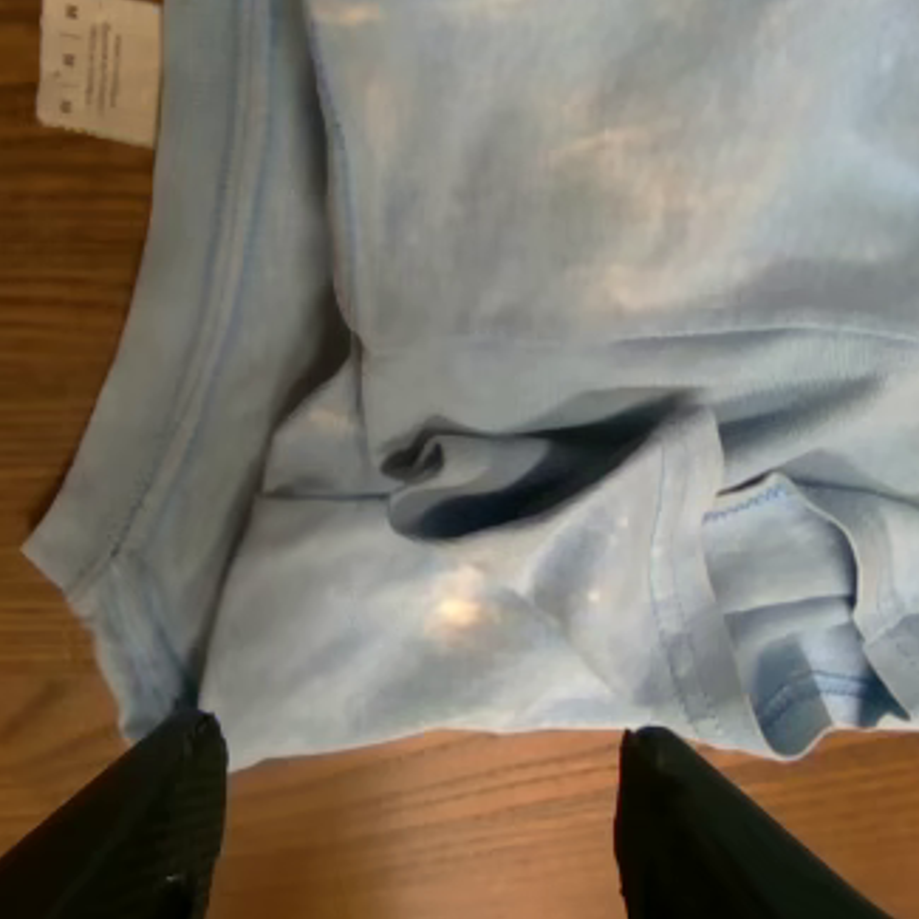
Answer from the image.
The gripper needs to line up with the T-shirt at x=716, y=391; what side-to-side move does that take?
66 millimeters right or so.

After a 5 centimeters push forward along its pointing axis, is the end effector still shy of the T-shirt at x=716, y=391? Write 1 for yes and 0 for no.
1

